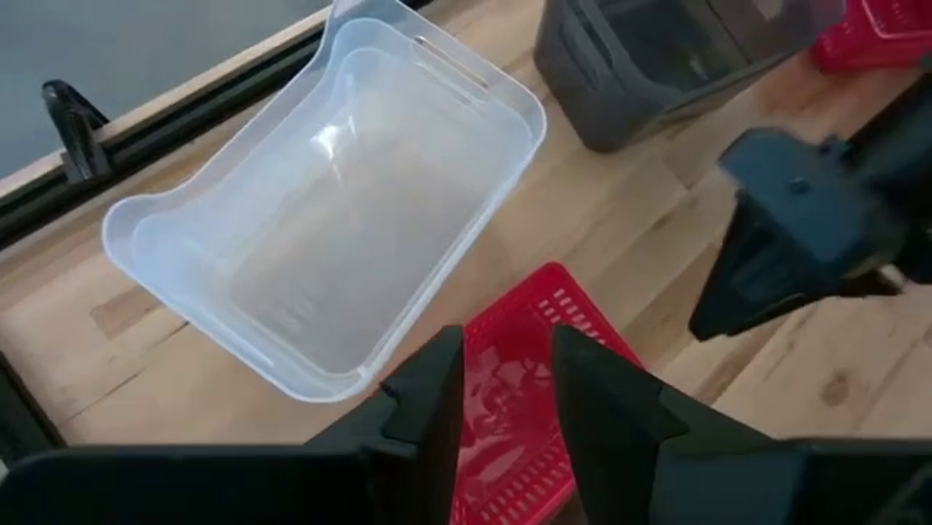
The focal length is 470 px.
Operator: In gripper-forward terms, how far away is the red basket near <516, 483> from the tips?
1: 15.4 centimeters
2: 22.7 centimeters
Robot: 1: 15.4 centimeters
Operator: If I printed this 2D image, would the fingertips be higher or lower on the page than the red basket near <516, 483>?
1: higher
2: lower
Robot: 1: higher
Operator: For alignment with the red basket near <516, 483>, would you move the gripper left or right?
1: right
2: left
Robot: 1: right
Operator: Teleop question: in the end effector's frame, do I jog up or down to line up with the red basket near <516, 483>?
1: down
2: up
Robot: 1: down
